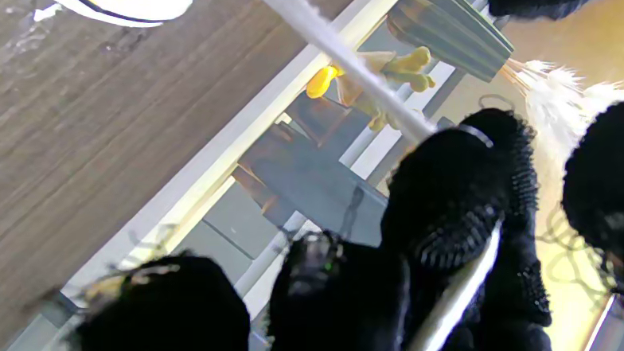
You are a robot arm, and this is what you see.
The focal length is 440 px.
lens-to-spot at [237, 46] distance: 446 mm
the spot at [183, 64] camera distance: 391 mm
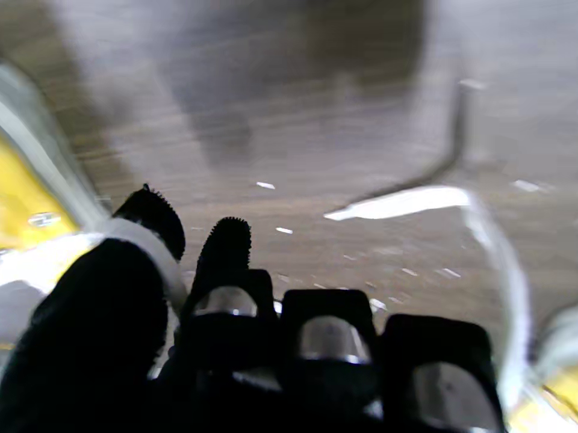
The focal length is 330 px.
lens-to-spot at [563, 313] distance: 237 mm
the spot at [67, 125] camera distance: 176 mm
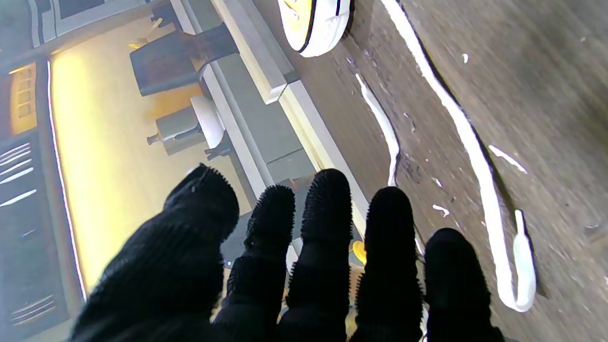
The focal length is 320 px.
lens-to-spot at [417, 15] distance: 182 mm
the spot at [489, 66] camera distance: 147 mm
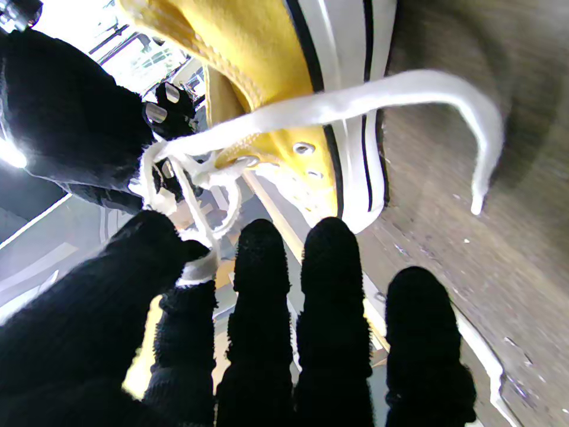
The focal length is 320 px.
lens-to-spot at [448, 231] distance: 167 mm
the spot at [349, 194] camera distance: 185 mm
